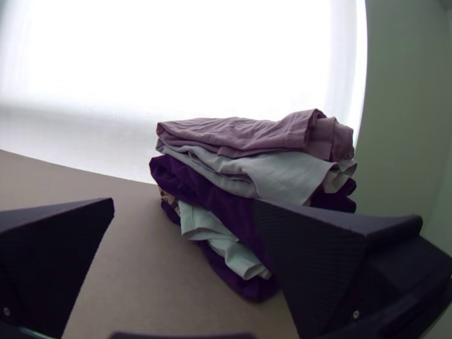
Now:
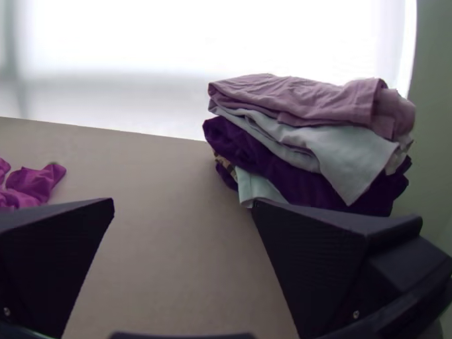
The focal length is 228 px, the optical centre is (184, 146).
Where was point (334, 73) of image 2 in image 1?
hidden
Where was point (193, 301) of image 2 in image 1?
[132, 321]
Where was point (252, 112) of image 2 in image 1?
[195, 148]
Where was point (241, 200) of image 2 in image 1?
[183, 231]
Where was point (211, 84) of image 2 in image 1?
[159, 124]
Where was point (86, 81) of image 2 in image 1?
[47, 116]
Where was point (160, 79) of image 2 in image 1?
[116, 122]
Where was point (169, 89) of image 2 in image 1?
[123, 132]
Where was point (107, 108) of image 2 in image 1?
[63, 146]
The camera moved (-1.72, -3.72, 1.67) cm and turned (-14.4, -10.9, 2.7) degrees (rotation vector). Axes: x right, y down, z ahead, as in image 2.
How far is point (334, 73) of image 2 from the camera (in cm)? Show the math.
In image 1: hidden, so can't triangulate
Depth ≈ 51.5 cm
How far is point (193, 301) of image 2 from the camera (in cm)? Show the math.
In image 1: (132, 321)
Lens distortion: too large to triangulate
Depth ≈ 20.1 cm
